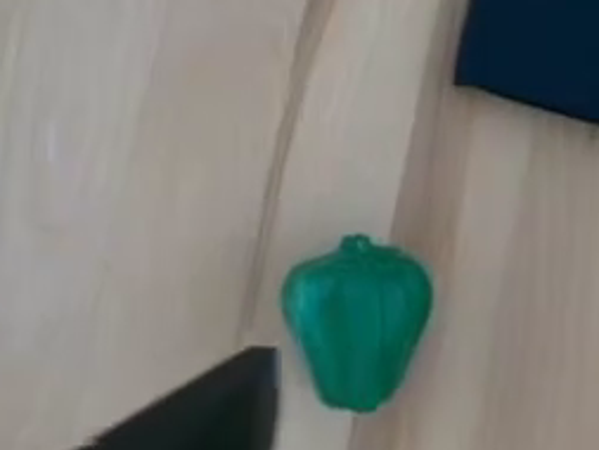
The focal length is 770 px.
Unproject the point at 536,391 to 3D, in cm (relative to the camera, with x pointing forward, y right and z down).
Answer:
(28.9, 9.3, 6.6)

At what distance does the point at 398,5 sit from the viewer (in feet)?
0.931

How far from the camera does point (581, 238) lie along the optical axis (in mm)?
290

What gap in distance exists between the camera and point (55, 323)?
0.908 ft

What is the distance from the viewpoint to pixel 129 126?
0.278m

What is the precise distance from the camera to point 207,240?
0.280 metres

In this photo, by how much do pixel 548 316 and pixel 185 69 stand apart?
163mm

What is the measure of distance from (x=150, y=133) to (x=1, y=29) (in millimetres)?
58

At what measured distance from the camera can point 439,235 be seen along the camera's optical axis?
0.286 meters

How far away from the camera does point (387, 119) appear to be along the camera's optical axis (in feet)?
0.932

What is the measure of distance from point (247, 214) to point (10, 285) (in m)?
0.082

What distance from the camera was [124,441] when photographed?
7.9cm

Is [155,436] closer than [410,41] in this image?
Yes

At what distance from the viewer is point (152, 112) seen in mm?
279

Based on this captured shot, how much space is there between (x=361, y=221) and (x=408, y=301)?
3.7 centimetres

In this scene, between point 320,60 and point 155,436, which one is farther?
point 320,60

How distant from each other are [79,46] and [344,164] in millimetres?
98

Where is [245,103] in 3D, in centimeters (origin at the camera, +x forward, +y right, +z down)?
(28.1, -1.8, -4.3)

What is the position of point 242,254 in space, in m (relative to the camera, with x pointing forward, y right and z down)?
(0.281, -0.019, 0.011)

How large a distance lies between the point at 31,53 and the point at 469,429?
0.676 ft
